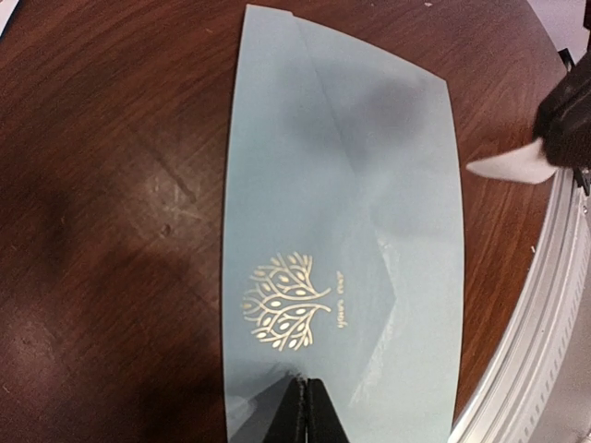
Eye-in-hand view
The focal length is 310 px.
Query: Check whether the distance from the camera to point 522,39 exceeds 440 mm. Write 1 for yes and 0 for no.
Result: 0
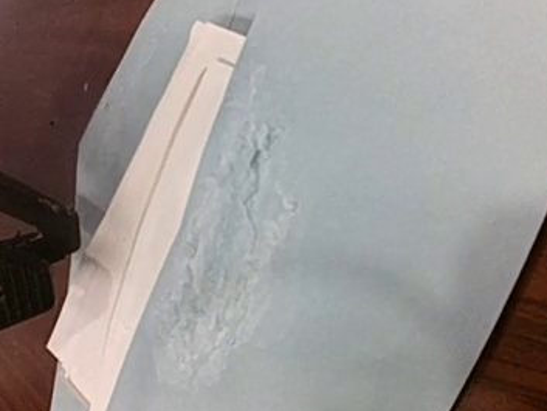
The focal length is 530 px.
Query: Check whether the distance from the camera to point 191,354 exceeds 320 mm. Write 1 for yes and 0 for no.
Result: 0
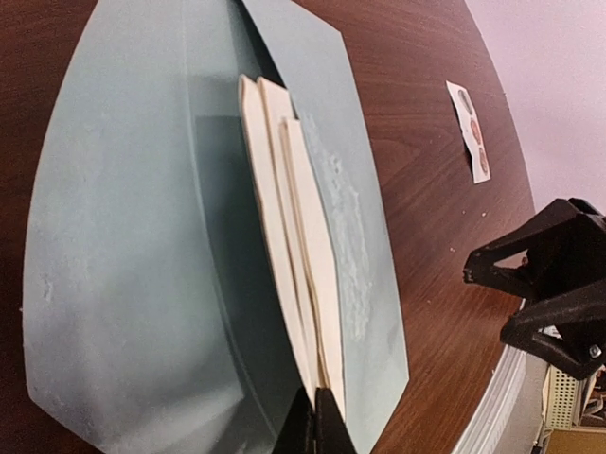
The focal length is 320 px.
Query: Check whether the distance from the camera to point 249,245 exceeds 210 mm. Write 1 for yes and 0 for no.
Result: 0
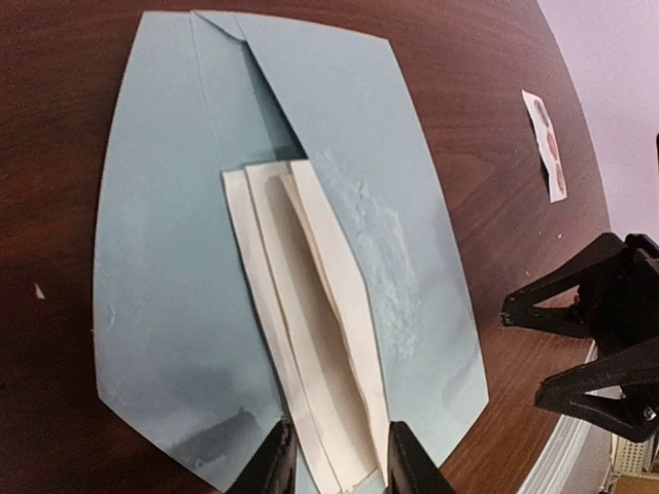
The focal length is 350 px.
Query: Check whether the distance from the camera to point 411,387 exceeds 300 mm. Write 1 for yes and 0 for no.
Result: 0
